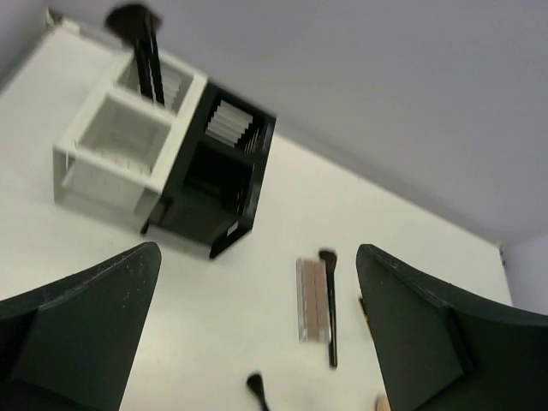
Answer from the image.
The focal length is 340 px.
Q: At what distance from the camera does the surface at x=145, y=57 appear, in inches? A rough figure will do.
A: 16 inches.
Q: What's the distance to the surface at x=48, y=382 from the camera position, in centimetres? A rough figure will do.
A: 8 centimetres.
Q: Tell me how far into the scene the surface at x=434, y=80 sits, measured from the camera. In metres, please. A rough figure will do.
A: 0.53 metres.
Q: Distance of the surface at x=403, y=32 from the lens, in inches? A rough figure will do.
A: 19 inches.
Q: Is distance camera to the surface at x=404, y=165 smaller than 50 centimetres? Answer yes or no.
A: No.
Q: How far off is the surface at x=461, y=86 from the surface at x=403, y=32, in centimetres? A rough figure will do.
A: 14 centimetres.
